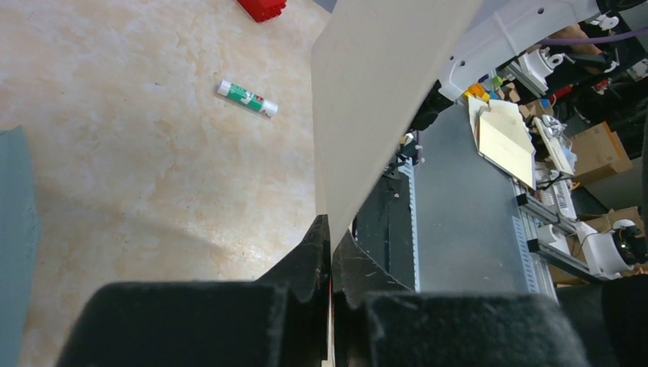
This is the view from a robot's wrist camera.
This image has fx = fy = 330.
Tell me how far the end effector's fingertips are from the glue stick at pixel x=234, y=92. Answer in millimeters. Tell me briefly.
Measured from the fingertips, the glue stick at pixel x=234, y=92 is 343 mm away.
